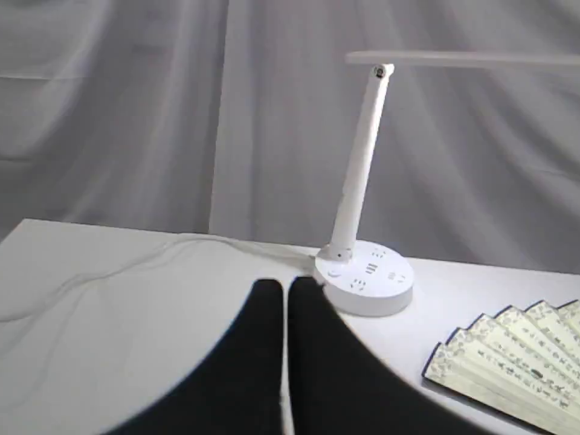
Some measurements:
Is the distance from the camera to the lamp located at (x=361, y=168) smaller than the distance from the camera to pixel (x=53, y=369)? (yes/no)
No

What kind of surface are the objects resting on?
A plain white tabletop

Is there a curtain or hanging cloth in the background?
Yes, a light grey cloth hangs behind the table.

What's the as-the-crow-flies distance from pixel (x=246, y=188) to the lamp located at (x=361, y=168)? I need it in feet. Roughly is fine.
3

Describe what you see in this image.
A white desk lamp with a round base and a cord stands on a white table beside a cream fan-shaped item with a speckled edge, with a pale curtain behind and dark gripper fingers in the foreground.

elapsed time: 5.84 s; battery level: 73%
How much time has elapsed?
The elapsed time is 5.84 s.

